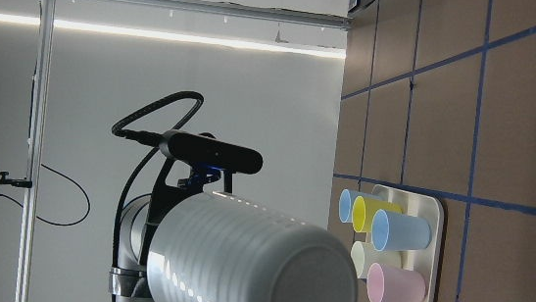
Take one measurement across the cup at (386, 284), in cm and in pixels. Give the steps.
Physical size ≈ 9.9 cm
Edges: (366, 284), (424, 284)
Apparent size = 424 − 366 = 58 px
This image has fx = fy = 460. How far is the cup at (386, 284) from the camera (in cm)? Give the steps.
Distance = focal length × physical size / apparent size = 460 × 9.9 / 58 = 78.5 cm
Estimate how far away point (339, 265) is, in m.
0.203
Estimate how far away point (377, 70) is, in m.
1.148
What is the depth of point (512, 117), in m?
0.633
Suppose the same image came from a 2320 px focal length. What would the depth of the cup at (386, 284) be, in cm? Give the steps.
Distance = focal length × physical size / apparent size = 2320 × 9.9 / 58 = 396.0 cm
